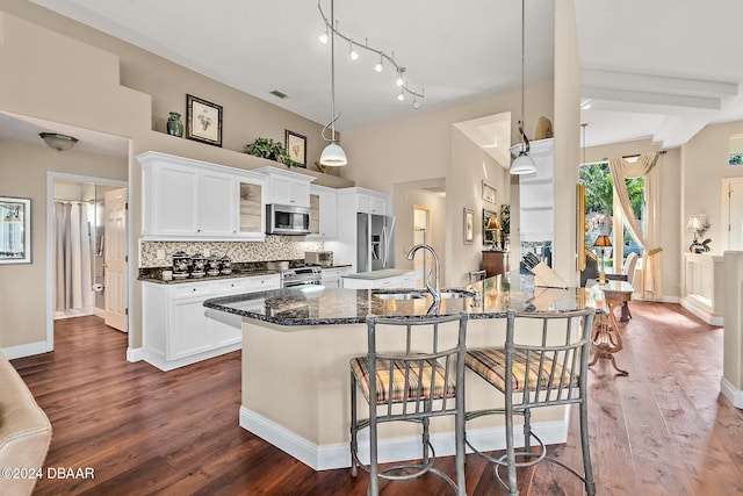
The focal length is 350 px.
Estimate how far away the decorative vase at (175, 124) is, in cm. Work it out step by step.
Opposite edges: (175, 111), (175, 136)
Actual size ≈ 28.9 cm
Size in the image = 136 − 111 = 25 px
Distance = focal length × actual size ÷ size in the image = 350 × 28.9 ÷ 25 = 404.6 cm
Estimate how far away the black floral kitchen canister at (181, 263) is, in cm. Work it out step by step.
Opposite edges: (181, 251), (181, 279)
Actual size ≈ 30.5 cm
Size in the image = 279 − 251 = 28 px
Distance = focal length × actual size ÷ size in the image = 350 × 30.5 ÷ 28 = 381.2 cm
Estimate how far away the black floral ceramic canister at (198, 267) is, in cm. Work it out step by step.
Opposite edges: (197, 253), (197, 278)
Actual size ≈ 28.3 cm
Size in the image = 278 − 253 = 25 px
Distance = focal length × actual size ÷ size in the image = 350 × 28.3 ÷ 25 = 396.2 cm
